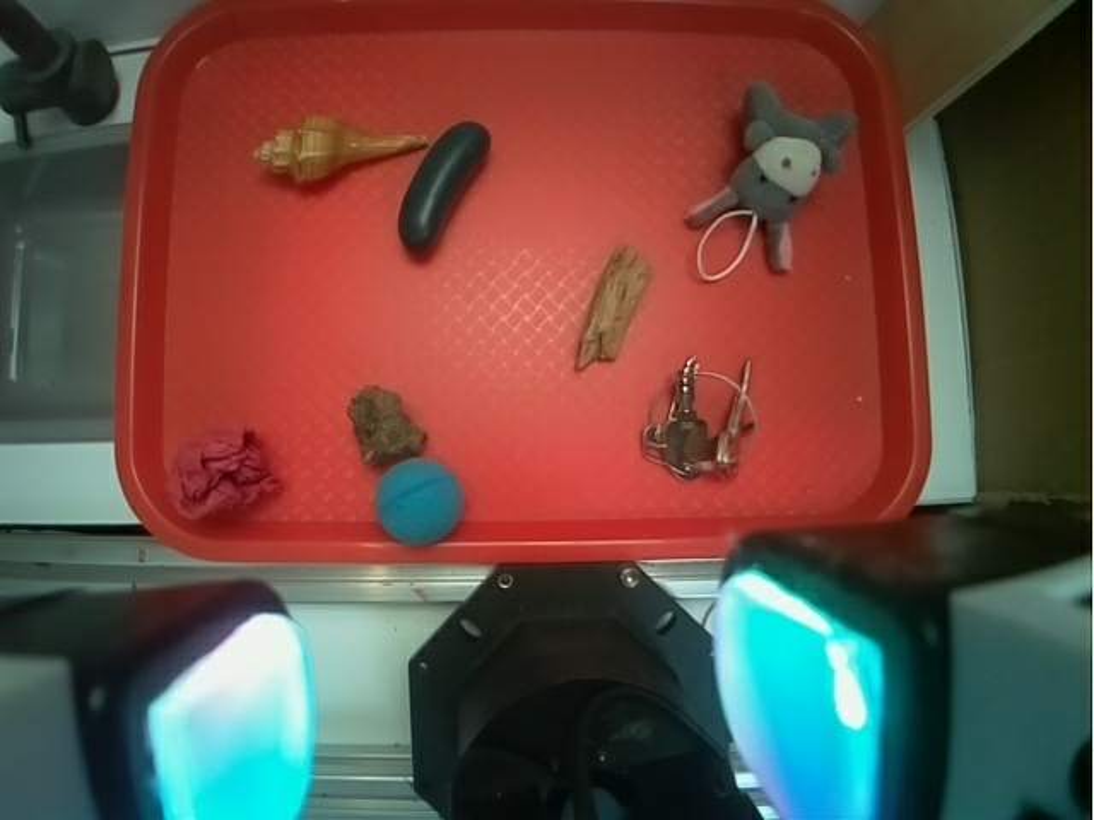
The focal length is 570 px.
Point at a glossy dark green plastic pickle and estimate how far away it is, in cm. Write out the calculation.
Position in the image: (445, 185)
Opposite edges: (403, 245), (476, 124)
Span in pixels = sqrt((476 - 403)^2 + (245 - 124)^2) = 141 px
Real span ≈ 6.8 cm
Distance = focal length * real span / span in pixels = 570 * 6.8 / 141 = 27.5 cm
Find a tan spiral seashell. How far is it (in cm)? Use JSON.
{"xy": [334, 154], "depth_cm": 26.7}
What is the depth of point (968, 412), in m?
0.293
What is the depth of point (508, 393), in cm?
28.1
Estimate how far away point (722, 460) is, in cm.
27.7
